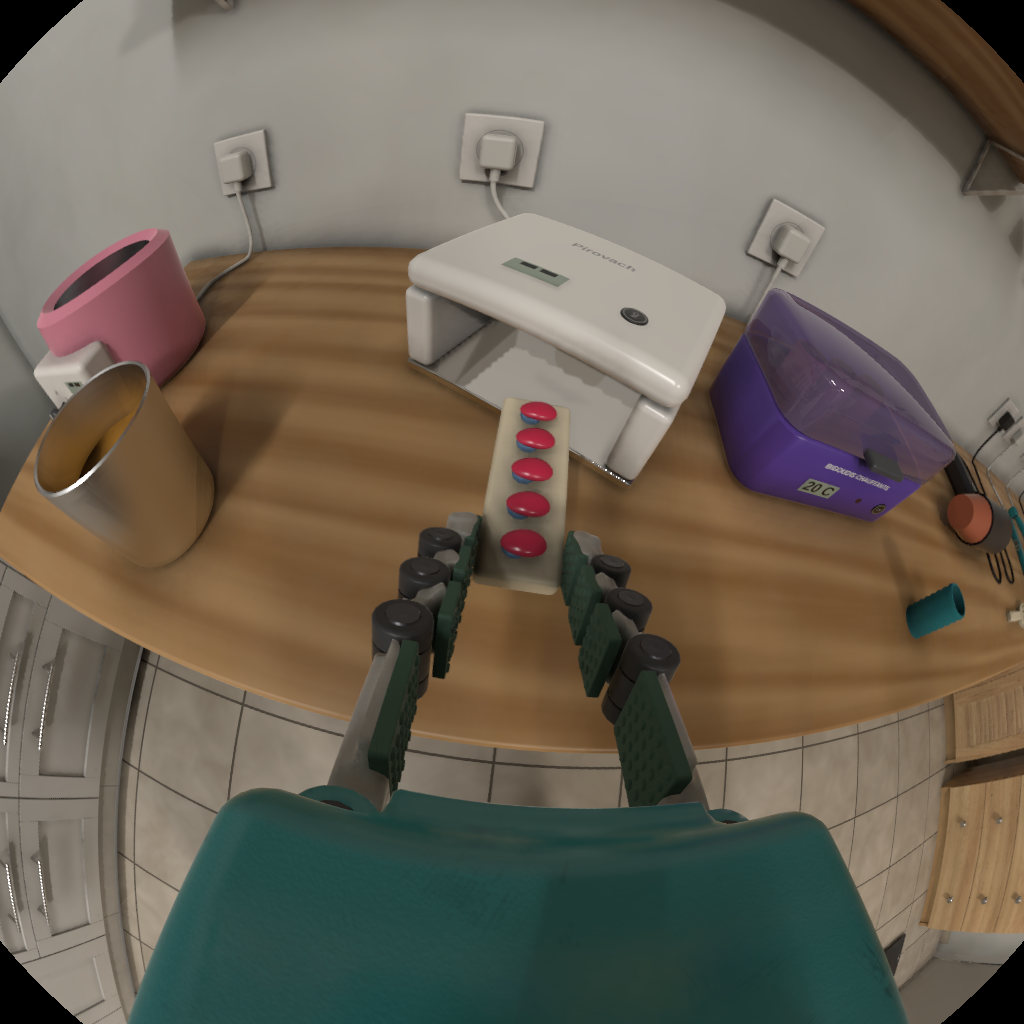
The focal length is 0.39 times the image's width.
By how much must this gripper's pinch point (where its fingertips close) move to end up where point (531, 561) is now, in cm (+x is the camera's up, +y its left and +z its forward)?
(0.1, -0.4, 1.2)

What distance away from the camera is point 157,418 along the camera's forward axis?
0.508ft

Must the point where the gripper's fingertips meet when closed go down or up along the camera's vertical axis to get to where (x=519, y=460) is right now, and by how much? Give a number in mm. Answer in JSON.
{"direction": "up", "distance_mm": 44}

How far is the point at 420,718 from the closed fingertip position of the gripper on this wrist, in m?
0.11

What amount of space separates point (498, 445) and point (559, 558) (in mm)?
61

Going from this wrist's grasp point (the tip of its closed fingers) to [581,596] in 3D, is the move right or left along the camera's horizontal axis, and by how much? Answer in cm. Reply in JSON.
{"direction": "right", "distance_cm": 1.9}

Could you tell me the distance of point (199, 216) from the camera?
0.34m

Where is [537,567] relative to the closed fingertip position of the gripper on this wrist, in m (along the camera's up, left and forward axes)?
(-0.001, -0.007, 0.011)

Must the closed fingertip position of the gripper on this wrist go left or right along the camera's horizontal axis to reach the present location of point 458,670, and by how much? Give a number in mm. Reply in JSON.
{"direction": "left", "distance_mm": 32}

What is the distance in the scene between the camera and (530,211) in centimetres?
37.5

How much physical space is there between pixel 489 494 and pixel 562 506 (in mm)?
32

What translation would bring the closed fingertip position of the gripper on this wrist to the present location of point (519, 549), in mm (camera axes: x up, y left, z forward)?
(7, 1, 5)

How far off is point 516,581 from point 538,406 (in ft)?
0.28

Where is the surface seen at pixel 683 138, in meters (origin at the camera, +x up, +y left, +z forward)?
(0.392, -0.180, 0.265)

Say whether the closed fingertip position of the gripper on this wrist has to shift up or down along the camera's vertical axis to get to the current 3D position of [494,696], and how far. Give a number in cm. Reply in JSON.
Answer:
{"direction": "down", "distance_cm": 7.6}

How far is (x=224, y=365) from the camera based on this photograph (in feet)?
0.95

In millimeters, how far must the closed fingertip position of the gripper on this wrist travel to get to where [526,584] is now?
12

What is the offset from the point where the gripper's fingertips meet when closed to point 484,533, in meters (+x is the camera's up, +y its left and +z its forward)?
(0.012, 0.015, 0.015)

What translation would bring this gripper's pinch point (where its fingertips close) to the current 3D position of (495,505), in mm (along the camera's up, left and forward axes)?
(24, 11, 22)

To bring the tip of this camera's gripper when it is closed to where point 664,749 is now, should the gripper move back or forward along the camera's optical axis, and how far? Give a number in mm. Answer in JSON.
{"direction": "back", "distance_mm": 83}
